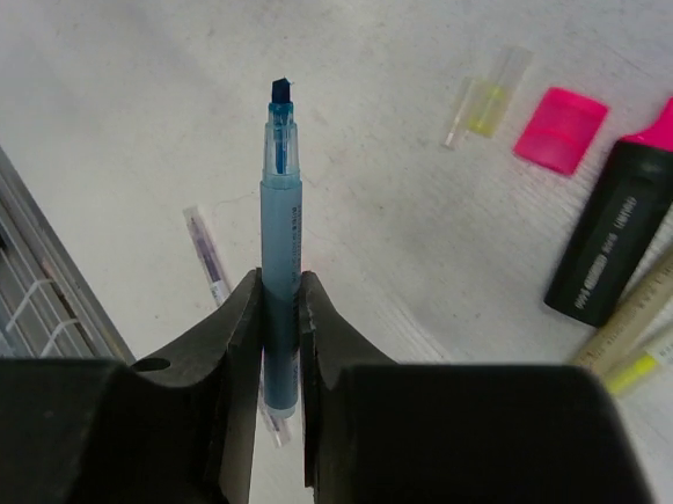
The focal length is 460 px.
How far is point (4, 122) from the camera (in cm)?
40.5
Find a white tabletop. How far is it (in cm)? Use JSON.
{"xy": [105, 41], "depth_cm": 34.3}
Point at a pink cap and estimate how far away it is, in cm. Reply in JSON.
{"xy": [560, 130], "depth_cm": 18.7}
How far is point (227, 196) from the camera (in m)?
0.28
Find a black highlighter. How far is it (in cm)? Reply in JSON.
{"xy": [611, 236], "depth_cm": 17.8}
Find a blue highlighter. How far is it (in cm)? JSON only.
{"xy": [279, 210], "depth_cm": 11.8}
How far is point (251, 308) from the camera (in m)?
0.11
